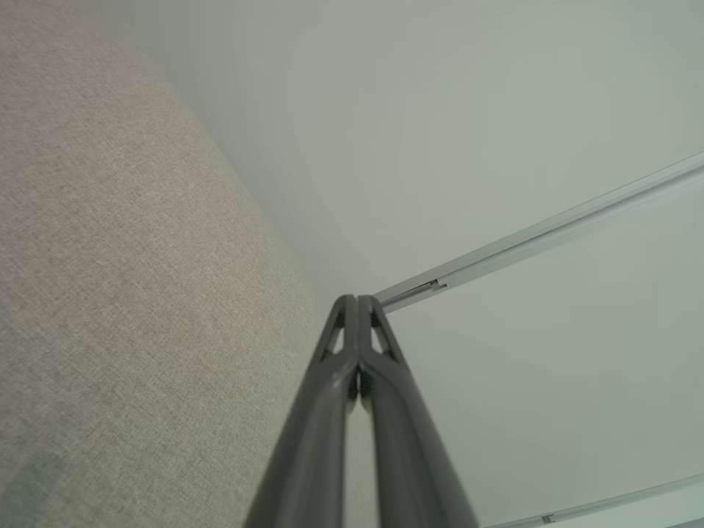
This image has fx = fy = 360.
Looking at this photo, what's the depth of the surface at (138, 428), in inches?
about 6.9 inches

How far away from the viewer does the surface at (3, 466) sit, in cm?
about 12.6 centimeters

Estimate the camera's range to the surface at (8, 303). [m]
about 0.147 meters

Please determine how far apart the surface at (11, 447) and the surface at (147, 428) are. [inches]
about 2.2 inches

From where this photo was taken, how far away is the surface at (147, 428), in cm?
about 17.9 centimeters

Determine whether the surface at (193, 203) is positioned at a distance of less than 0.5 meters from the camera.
yes

